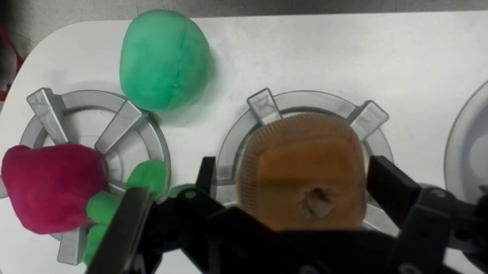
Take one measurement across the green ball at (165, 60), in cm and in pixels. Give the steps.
Actual span ≈ 6.0 cm
Opposite edges: (120, 60), (211, 60)
Span in pixels = 211 - 120 = 91 px
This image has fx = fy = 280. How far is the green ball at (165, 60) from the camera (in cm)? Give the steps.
Distance from the camera = focal length · actual span / span in pixels = 280 · 6.0 / 91 = 18.5 cm
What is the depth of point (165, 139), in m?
0.24
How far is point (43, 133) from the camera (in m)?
0.24
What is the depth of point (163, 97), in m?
0.19
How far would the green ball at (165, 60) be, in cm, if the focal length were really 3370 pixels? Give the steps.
Distance from the camera = focal length · actual span / span in pixels = 3370 · 6.0 / 91 = 222.2 cm
